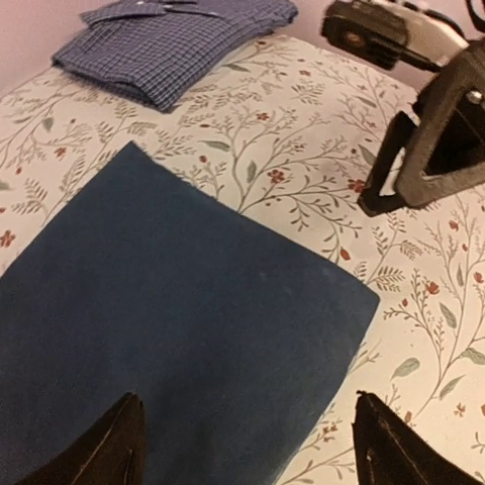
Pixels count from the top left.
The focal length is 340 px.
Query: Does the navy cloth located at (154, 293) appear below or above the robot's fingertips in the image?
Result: Above.
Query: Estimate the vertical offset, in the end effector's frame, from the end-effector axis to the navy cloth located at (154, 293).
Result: 33 millimeters down.
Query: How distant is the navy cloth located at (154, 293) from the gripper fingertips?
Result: 129 millimeters.
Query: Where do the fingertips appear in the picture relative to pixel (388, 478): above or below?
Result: Above.
